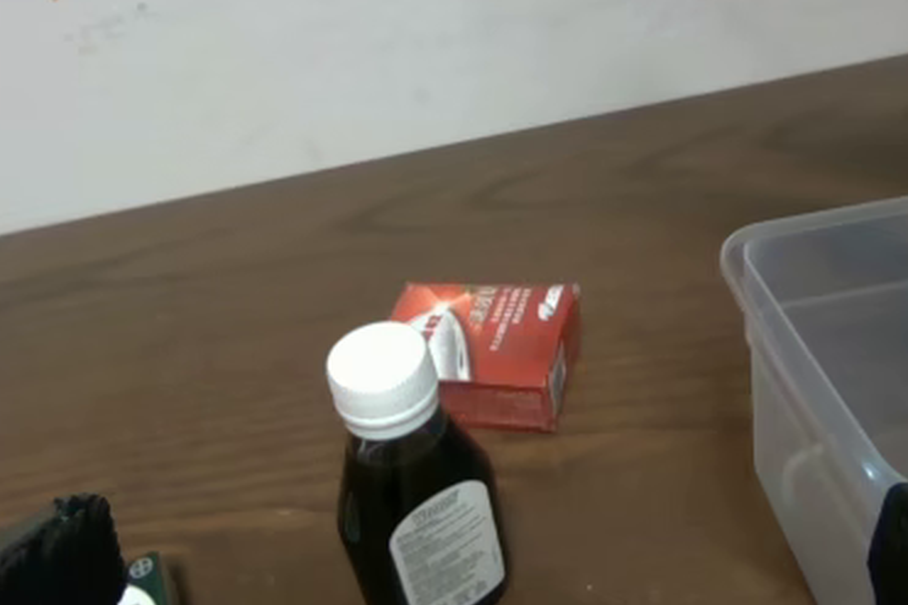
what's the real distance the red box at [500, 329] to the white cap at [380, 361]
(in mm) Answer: approx. 134 mm
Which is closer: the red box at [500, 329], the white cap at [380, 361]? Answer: the white cap
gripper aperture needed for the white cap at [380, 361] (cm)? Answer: approx. 2.9 cm
